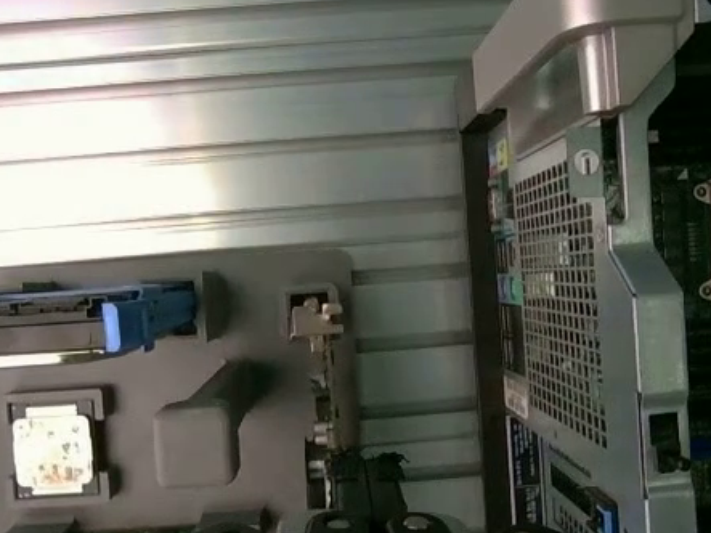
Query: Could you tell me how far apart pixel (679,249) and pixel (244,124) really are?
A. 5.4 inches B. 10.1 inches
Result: B.
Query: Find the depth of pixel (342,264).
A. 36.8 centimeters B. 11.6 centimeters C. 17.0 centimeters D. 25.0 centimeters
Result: A.
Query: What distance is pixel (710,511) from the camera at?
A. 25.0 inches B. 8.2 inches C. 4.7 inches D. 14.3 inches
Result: D.
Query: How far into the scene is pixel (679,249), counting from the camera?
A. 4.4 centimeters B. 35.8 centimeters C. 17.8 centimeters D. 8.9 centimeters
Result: B.
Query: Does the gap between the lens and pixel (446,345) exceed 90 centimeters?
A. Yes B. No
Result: B.
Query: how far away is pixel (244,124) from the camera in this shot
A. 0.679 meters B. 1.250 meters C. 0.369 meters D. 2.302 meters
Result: C.
